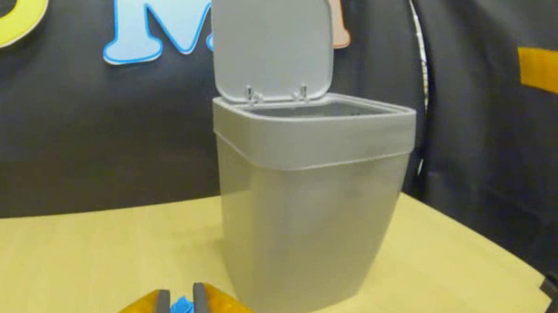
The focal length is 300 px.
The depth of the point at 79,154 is 21.3 inches.
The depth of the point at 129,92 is 22.2 inches.
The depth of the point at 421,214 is 26.3 inches.
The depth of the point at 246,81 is 16.6 inches.
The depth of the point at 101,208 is 23.5 inches.
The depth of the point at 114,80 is 21.3 inches.
